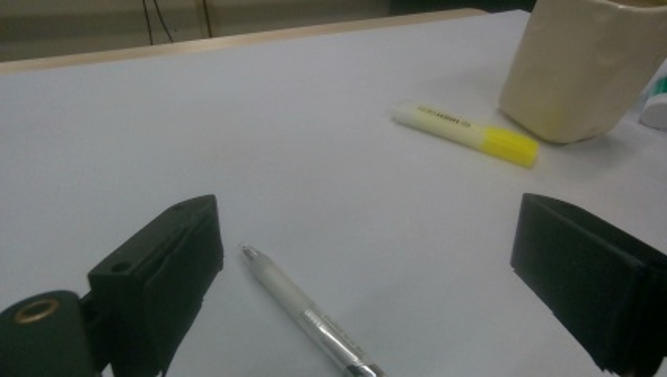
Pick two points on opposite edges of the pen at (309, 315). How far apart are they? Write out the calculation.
Physical size ≈ 1.2 cm
Edge pixels: (299, 326), (317, 308)
Size in pixels = √((317 - 299)² + (326 - 308)²) = 25 px
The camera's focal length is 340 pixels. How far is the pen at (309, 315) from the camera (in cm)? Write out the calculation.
Depth = focal length · physical size / size in pixels = 340 · 1.2 / 25 = 16.3 cm
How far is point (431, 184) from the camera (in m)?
0.245
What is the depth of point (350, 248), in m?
0.198
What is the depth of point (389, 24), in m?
0.582
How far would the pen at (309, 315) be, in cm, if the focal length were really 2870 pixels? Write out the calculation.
Depth = focal length · physical size / size in pixels = 2870 · 1.2 / 25 = 137.8 cm
